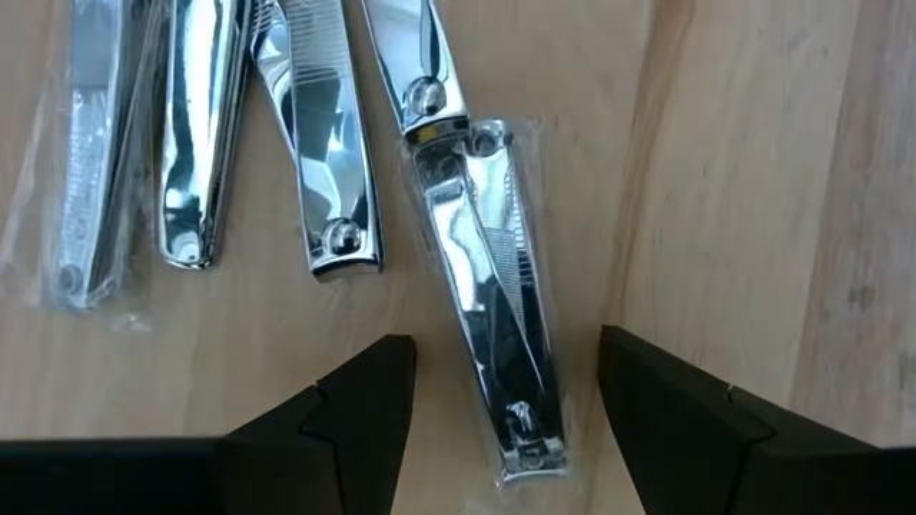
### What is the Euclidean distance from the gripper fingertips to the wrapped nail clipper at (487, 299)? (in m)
0.015 metres

